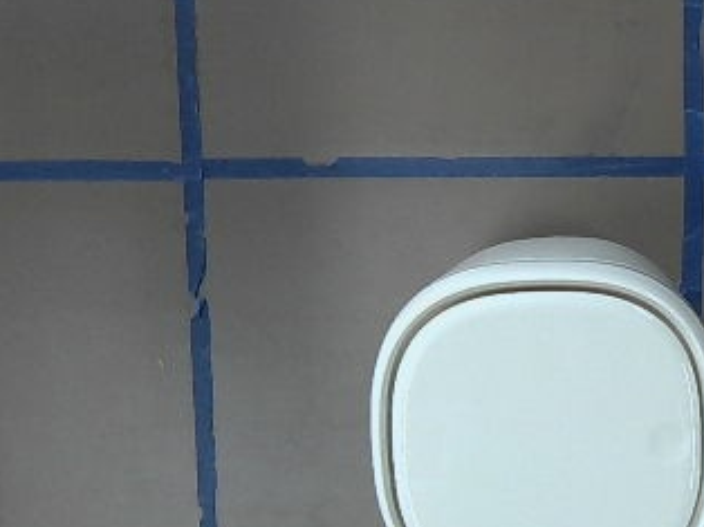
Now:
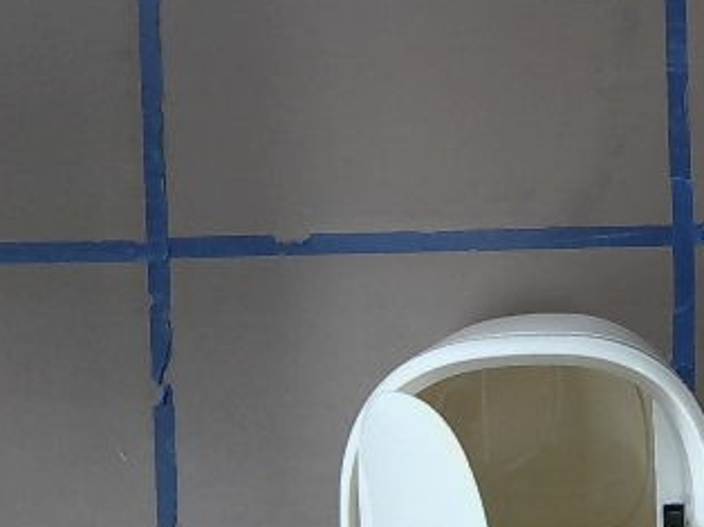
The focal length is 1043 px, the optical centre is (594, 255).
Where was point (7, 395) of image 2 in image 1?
[52, 305]
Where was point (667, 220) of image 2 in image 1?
[679, 151]
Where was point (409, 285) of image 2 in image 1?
[431, 209]
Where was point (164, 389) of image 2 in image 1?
[200, 302]
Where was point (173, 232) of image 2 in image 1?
[207, 153]
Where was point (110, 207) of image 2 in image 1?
[147, 128]
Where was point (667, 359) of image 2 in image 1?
[676, 285]
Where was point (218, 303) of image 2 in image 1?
[250, 222]
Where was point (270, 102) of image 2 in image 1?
[299, 29]
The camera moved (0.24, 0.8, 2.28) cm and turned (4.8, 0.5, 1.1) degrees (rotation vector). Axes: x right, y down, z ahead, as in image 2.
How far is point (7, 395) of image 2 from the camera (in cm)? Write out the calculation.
In image 1: (52, 305)
Lens distortion: small
With the camera's turn undone = (52, 305) rotated by (-4.8, -0.5, -1.1) degrees = (38, 404)
Shift in x = 38 - 7 = 31 px
Pixels from centre = 38 - 594 = -556 px
Depth = (focal length * move right - pixels from centre * move ahead) / shift = (1043 * 0.24 - (-556) * 2.28) / 31 = (250.32 - (-1267.68)) / 31 = 1518 / 31 = 49.0 cm
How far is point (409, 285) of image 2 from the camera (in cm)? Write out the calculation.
In image 1: (431, 209)
Lens distortion: small
With the camera's turn undone = (431, 209) rotated by (-4.8, -0.5, -1.1) degrees = (422, 300)
Shift in y = 300 - 285 = 15 px
Pixels from centre = 300 - 255 = 45 px
Depth = (focal length * move down - pixels from centre * move ahead) / shift = (1043 * 0.8 - 45 * 2.28) / 15 = (834.4 - 102.6) / 15 = 731.8 / 15 = 48.8 cm
